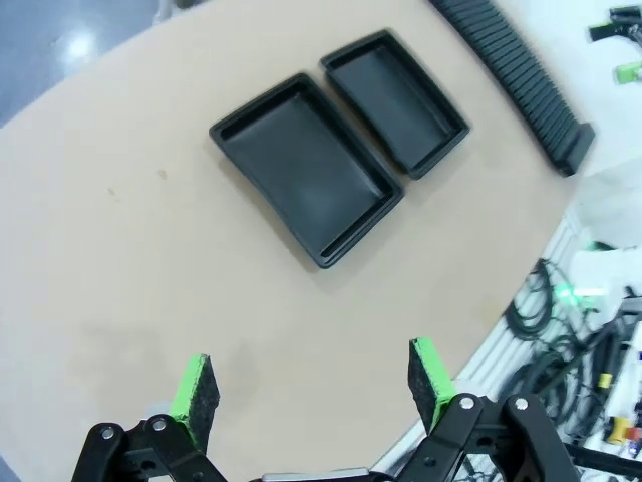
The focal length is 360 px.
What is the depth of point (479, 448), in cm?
8.7
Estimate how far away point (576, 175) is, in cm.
58.2
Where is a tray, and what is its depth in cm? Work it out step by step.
Position in the image: (291, 141)
Endpoints: (255, 99), (365, 232)
Size in pixels = √((365 − 255)² + (232 − 99)²) = 173 px
Physical size ≈ 18.8 cm
Distance from the camera = focal length × physical size / size in pixels = 360 × 18.8 / 173 = 39.1 cm
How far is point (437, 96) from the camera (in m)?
0.457
